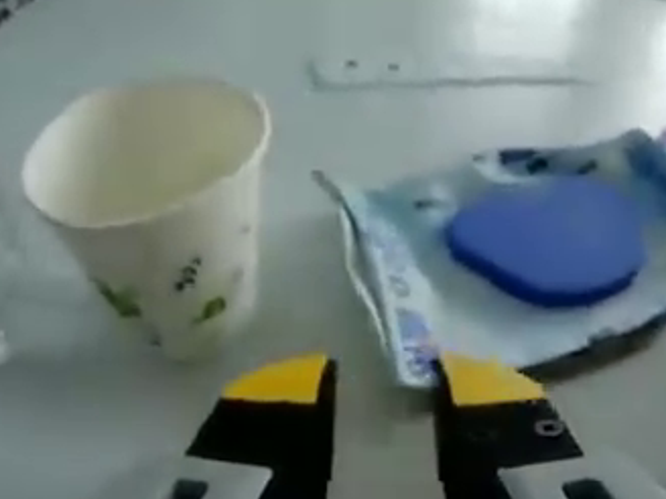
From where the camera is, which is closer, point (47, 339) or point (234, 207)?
point (234, 207)

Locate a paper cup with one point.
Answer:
(157,209)

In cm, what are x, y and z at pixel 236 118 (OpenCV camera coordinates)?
(-2.9, -3.8, 12.2)

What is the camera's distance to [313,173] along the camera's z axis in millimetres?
220

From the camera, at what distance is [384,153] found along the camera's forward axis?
23.4 cm

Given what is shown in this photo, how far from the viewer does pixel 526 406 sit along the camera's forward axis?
0.092 m

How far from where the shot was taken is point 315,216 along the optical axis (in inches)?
7.81

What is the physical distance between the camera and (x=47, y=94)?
0.919ft

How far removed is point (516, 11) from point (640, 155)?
379mm

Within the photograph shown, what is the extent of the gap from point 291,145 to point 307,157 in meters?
0.014

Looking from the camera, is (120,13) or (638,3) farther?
(638,3)

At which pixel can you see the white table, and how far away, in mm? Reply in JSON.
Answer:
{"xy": [380, 7], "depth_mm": 434}

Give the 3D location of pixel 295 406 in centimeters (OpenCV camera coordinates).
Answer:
(-0.9, 3.6, 9.3)

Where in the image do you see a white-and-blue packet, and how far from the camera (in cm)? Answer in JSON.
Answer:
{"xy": [411, 280], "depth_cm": 15.9}

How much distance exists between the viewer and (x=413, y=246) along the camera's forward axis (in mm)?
177

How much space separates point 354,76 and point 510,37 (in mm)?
213

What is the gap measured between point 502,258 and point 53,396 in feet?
0.600

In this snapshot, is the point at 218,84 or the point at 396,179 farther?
the point at 396,179

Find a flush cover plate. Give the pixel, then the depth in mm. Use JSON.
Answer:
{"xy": [441, 74], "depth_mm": 308}

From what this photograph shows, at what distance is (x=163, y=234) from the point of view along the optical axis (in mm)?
93

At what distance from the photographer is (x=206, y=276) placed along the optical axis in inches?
4.41
